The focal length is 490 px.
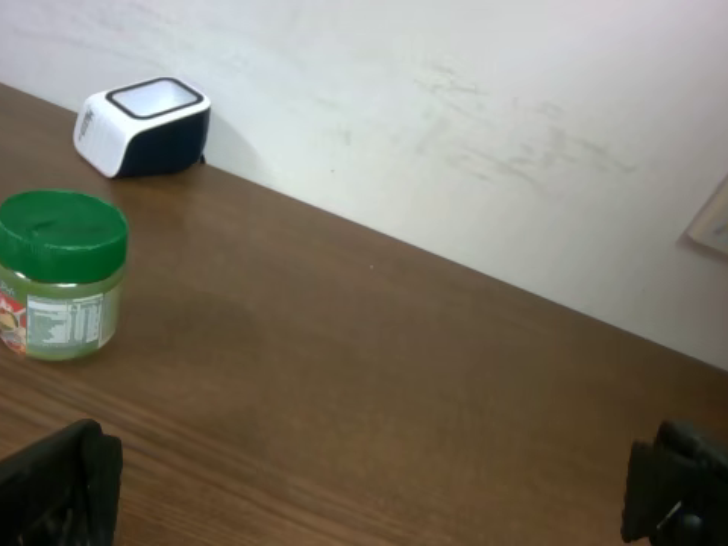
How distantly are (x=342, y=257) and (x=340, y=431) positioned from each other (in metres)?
0.25

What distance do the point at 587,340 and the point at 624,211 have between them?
160mm

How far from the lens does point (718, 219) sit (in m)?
0.59

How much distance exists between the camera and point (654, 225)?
0.60 meters

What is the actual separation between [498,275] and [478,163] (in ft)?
0.50

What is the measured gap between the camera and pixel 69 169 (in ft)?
1.60

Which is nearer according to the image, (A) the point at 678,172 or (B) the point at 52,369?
(B) the point at 52,369

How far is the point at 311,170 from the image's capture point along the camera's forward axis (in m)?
0.61

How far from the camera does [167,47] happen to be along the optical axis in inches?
22.44

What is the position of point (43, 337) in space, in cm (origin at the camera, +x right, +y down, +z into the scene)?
(-18.4, 3.7, 27.4)

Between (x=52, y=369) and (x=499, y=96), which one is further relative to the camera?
(x=499, y=96)

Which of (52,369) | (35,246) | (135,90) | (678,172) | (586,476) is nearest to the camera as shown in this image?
(35,246)

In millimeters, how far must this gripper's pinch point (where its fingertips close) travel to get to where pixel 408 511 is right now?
230

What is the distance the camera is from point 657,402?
0.53m

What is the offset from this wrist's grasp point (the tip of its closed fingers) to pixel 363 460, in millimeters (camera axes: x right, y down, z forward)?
(2, 86, 221)

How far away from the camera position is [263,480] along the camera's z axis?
0.908 ft

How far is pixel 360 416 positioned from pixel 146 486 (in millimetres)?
148

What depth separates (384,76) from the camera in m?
0.56

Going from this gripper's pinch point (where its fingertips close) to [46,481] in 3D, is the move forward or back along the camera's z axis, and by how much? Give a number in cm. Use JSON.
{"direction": "back", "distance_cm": 2.4}

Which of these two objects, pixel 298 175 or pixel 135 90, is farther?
pixel 298 175

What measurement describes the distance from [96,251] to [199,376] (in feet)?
0.35

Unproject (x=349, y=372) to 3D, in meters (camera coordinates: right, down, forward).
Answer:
(-0.012, 0.077, 0.383)

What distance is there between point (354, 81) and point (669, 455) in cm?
54.5

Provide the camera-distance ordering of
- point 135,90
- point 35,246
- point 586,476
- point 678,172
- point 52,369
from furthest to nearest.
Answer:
point 678,172
point 135,90
point 586,476
point 52,369
point 35,246

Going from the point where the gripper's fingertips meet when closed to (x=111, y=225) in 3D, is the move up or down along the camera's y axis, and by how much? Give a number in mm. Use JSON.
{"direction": "up", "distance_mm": 62}

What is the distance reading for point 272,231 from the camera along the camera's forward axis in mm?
532

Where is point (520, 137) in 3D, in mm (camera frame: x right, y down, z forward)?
(180, -156, 571)
